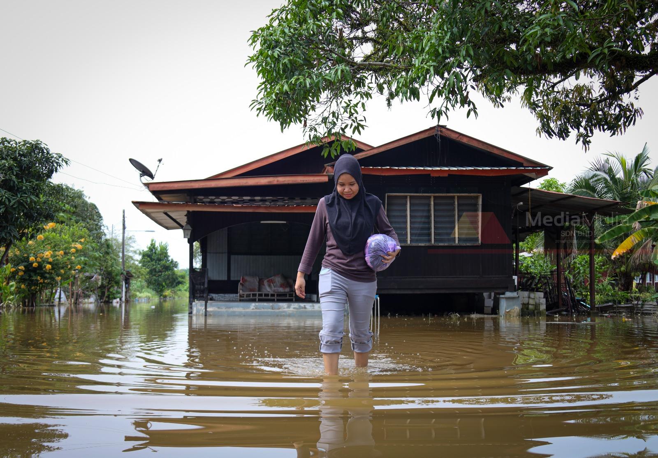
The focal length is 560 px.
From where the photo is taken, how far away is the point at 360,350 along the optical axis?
427cm

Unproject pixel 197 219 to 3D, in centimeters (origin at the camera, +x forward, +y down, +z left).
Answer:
(1429, -24, 334)

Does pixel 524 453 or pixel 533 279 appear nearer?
pixel 524 453

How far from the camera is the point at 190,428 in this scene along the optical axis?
243cm

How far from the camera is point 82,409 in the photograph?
2795 mm

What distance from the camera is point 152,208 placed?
12500 millimetres

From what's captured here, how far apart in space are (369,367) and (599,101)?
751 cm

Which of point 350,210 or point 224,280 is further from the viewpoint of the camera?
point 224,280

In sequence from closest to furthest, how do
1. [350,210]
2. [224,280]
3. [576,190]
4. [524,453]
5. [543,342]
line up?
[524,453] → [350,210] → [543,342] → [224,280] → [576,190]

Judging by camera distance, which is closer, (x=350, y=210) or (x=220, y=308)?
(x=350, y=210)

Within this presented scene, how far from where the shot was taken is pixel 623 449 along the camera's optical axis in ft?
6.90

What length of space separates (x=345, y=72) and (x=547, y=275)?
12.4m

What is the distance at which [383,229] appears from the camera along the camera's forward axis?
428cm

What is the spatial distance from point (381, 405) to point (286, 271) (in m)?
15.0

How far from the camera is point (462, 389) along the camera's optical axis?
134 inches

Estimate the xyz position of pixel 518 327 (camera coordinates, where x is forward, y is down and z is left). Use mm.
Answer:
(10039, 1753, -3385)

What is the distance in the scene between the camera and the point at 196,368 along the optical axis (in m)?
4.51

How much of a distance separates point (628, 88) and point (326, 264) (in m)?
7.46

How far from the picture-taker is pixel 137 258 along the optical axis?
56.6 m

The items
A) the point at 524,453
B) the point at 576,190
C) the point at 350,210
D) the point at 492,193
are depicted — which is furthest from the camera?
the point at 576,190

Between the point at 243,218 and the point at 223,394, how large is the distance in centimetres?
1134

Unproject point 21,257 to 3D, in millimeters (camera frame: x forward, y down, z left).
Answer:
(19438, 975, 10653)

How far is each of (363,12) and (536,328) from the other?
6.36 meters
